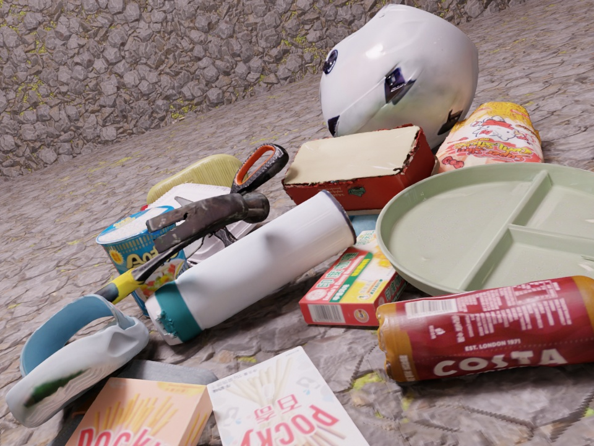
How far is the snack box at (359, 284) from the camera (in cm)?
56.3
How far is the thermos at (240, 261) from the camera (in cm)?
59.2
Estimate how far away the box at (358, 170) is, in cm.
67.6
